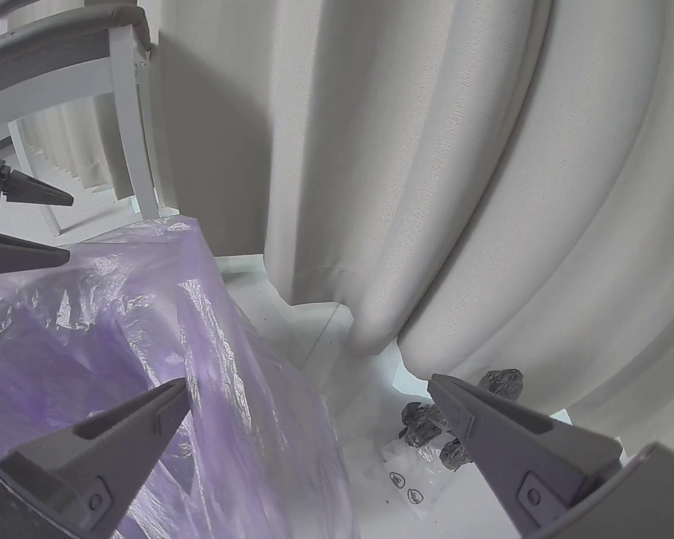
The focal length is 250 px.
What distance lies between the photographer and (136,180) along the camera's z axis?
23.5cm

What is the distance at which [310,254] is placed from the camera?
0.340 m

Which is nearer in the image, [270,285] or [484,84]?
[484,84]

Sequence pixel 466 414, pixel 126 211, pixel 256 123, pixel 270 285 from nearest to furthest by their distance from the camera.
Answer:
pixel 466 414 < pixel 256 123 < pixel 270 285 < pixel 126 211

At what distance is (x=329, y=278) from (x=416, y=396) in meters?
0.236

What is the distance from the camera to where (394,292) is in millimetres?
265

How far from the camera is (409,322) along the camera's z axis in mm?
357

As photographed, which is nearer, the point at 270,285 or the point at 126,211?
the point at 270,285

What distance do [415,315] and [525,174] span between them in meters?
0.224

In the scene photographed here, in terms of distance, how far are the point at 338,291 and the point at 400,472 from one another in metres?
0.276

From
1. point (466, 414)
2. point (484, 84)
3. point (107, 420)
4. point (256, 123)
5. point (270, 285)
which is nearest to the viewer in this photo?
point (107, 420)

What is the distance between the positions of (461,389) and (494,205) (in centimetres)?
19.0

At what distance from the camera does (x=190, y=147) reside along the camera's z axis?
0.308m

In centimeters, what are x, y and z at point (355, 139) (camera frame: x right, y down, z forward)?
(2.2, -13.8, 24.7)

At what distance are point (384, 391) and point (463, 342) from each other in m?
0.152

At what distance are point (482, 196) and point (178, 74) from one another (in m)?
0.398

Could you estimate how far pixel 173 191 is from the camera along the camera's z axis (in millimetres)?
348

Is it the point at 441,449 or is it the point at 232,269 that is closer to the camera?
the point at 441,449

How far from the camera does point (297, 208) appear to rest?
0.287m

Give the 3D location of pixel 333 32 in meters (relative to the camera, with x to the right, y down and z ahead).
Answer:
(0.003, -0.209, 0.164)

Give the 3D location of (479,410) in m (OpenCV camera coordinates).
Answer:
(0.046, 0.045, 0.067)

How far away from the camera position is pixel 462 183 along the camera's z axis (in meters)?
0.180

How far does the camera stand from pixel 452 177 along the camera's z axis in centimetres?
17.9
